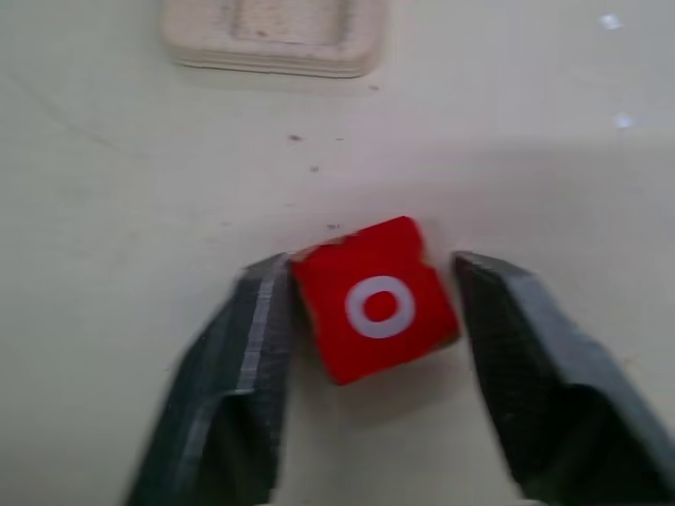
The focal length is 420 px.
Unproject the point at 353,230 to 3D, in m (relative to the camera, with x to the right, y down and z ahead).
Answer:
(0.006, -0.006, 0.110)

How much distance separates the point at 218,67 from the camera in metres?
0.116

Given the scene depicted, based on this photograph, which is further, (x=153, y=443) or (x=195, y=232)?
(x=195, y=232)

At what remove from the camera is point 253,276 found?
0.087m

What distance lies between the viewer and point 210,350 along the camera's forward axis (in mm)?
67

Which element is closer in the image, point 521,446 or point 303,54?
point 521,446

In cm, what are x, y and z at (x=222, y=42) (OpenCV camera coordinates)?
(-2.9, -5.6, 10.9)

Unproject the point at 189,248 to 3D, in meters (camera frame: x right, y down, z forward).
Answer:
(-0.037, -0.001, 0.107)

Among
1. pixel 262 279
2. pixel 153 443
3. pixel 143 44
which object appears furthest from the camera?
pixel 143 44

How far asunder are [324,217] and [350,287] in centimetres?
2.4

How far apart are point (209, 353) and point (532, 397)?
0.052 metres

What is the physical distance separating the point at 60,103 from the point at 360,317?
0.103 m

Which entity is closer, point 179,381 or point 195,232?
point 179,381

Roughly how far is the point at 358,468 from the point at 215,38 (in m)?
0.112

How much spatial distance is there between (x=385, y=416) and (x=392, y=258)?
3.7cm

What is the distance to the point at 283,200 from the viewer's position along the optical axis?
0.364 feet

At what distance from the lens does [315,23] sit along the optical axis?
4.37 inches

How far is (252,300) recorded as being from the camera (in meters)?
0.078

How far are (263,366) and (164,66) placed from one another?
0.094m

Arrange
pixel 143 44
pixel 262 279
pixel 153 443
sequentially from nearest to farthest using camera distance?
pixel 153 443, pixel 262 279, pixel 143 44

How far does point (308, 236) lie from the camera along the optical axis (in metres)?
0.109

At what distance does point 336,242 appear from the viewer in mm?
100

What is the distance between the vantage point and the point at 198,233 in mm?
108
